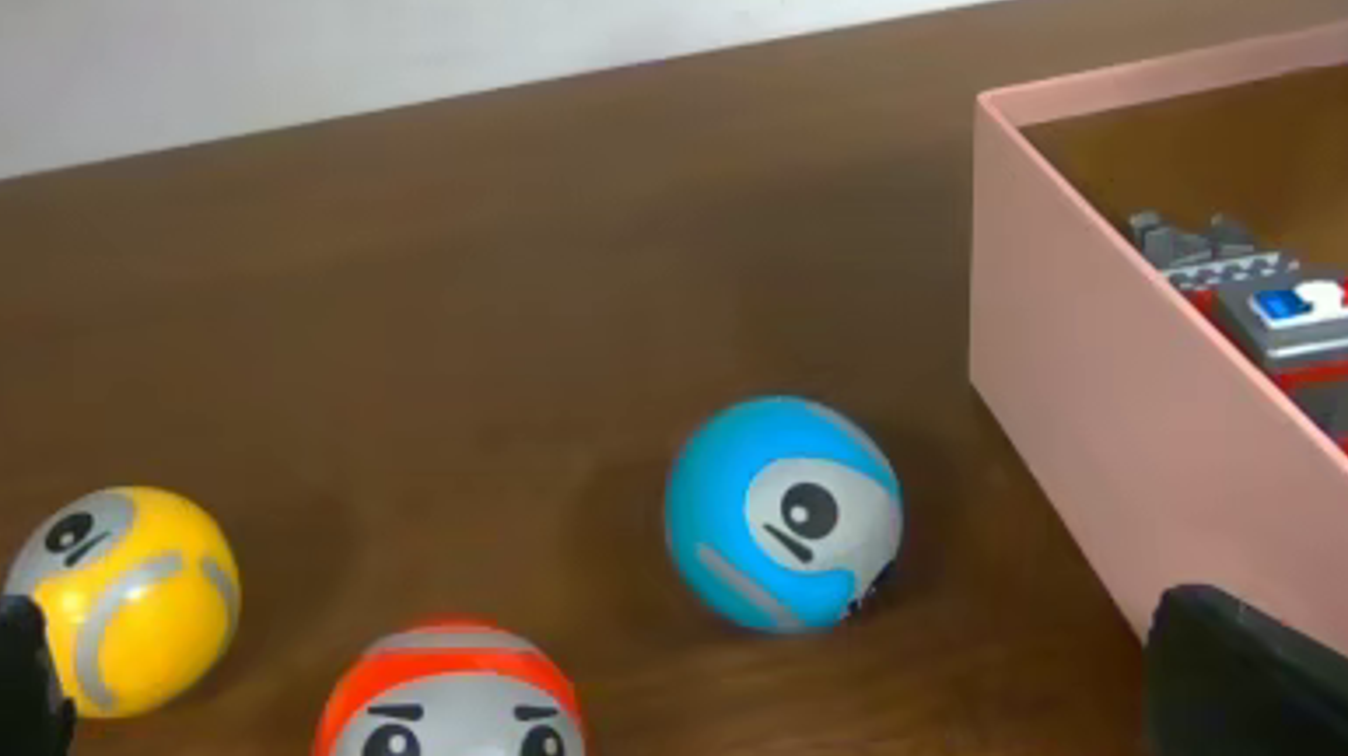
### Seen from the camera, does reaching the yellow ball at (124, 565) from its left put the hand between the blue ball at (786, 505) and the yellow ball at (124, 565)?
no

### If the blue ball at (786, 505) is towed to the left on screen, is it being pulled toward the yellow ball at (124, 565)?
yes

